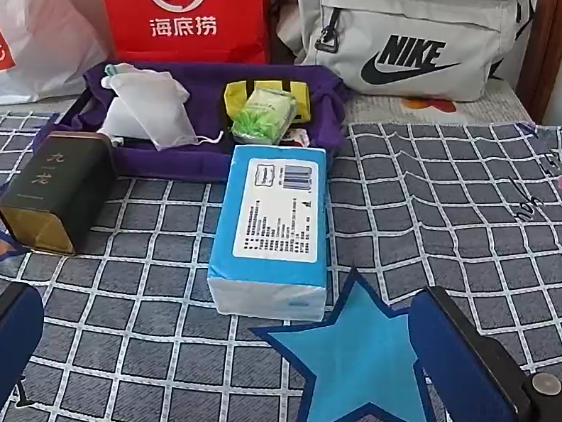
**Suppose a drawer is sized exactly for the grey Nike bag located at x=393, y=33. Could the blue tissue pack go in it?**
yes

**To photograph it on a seamless paper sweep, which of the grey Nike bag located at x=393, y=33 or the blue tissue pack would need the shorter sheet?**
the blue tissue pack

